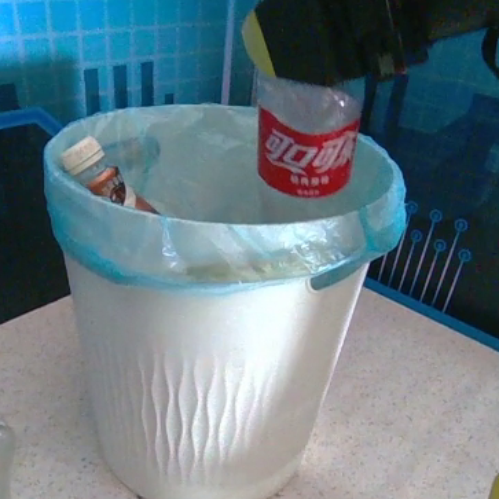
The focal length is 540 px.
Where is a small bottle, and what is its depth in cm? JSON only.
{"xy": [84, 161], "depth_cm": 39.2}
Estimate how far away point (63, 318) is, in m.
0.713
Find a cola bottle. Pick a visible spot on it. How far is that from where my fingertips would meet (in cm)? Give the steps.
Where the fingertips would meet: at (218, 498), depth ≈ 9.3 cm
Cola bottle: at (308, 123), depth ≈ 29.6 cm
Forward = object depth - fingertip depth = 29.6 - 9.3 = 20.3 cm
Right of the fingertips ≈ 5.2 cm
Down from the fingertips ≈ -13.3 cm
Distance = √(forward² + right² + down²) = √(20.3² + 5.2² + (-13.3)²) = 24.8 cm
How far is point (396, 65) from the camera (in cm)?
23.8
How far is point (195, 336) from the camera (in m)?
0.345
